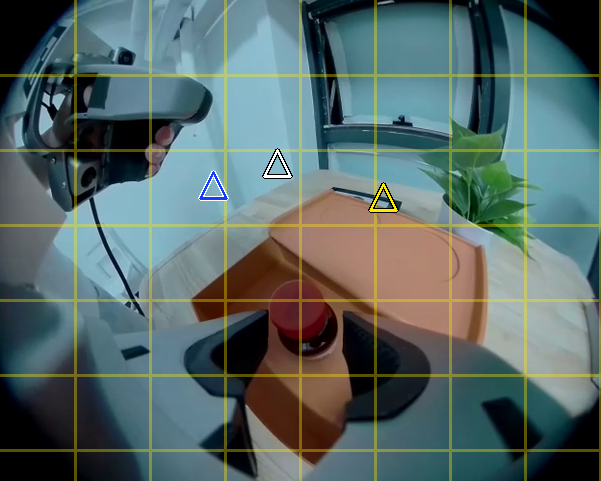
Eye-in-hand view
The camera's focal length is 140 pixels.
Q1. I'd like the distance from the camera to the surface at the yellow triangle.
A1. The surface at the yellow triangle lies at roughly 34.5 cm from the camera.

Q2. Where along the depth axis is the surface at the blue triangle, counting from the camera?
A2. Relative to the camera, the surface at the blue triangle sits at a depth of 106.8 cm.

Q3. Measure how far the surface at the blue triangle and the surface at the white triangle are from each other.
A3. Straight-line distance, the surface at the blue triangle to the surface at the white triangle: 64.0 cm.

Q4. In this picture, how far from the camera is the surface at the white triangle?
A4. The camera is separated from the surface at the white triangle by 80.4 cm.

